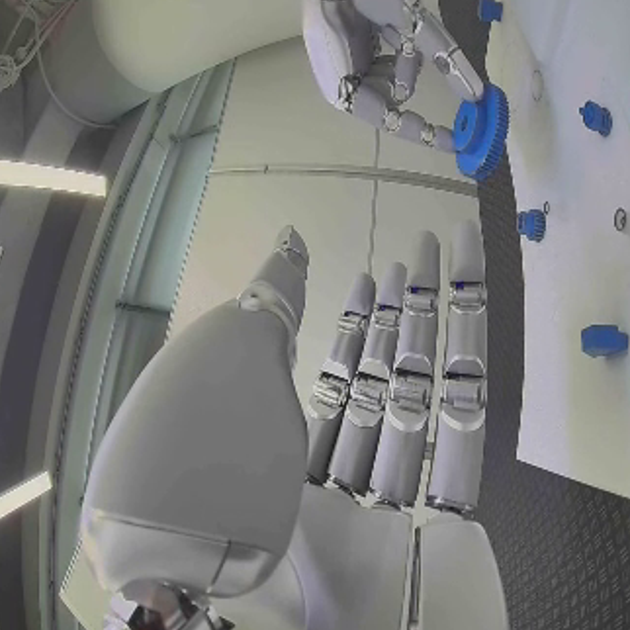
point (61, 507) range from camera: 1.11 m.
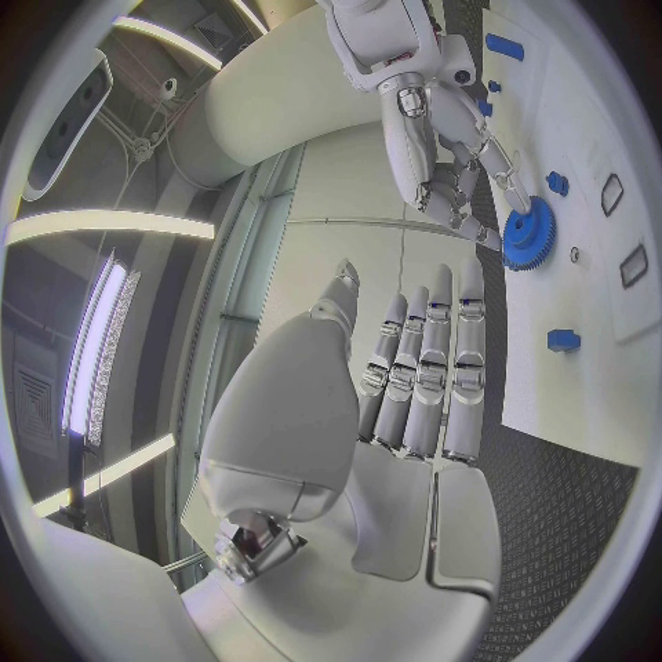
point (164, 345) range from camera: 1.47 m.
